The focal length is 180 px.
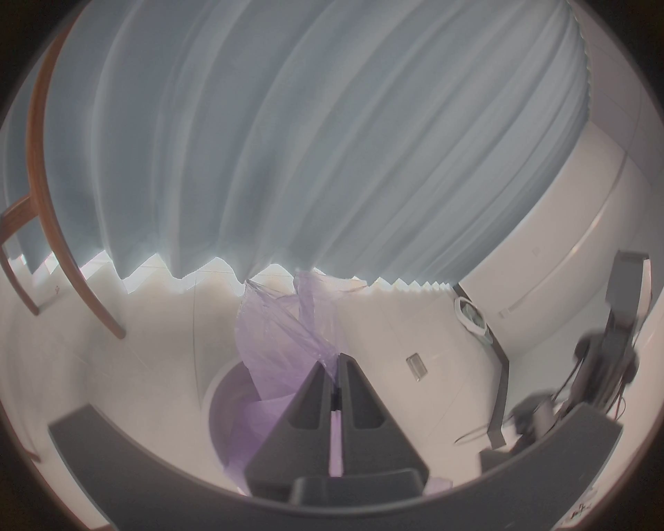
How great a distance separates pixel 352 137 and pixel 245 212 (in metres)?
0.34

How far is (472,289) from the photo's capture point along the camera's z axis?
1.61 metres

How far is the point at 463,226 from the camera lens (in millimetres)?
847

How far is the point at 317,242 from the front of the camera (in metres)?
0.61

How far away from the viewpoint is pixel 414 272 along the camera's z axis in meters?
1.10

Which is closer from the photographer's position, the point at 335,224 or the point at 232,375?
the point at 232,375

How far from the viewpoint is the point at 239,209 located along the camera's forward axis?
1.424ft

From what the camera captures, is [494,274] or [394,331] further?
[494,274]

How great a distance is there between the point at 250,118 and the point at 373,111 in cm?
28.1

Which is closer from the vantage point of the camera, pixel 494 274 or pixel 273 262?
pixel 273 262

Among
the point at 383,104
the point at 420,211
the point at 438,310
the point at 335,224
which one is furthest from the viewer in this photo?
the point at 438,310

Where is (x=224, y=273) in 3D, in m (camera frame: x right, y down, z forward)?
(-0.372, 0.025, 0.565)

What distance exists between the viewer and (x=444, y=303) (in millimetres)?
1410

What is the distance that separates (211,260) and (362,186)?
519mm

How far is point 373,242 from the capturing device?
2.251 feet

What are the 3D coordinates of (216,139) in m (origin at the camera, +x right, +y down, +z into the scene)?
(-0.226, -0.248, 0.268)

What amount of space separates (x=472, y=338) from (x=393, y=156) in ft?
5.38

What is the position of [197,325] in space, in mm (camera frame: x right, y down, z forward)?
(-365, 161, 403)

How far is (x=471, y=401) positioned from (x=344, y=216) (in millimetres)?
1214

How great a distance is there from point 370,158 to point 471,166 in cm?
44.9

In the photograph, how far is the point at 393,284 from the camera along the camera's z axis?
1.15 m

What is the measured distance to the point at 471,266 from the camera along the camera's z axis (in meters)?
1.47

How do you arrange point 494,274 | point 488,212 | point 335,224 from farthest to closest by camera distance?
point 494,274 → point 488,212 → point 335,224
